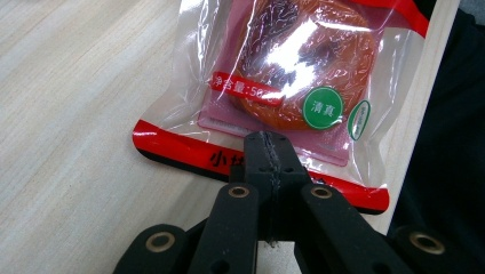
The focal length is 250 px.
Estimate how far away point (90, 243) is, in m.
0.096
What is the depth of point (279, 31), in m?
0.089
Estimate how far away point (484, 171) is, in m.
0.202
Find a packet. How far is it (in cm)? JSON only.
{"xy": [293, 67], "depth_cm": 9.0}
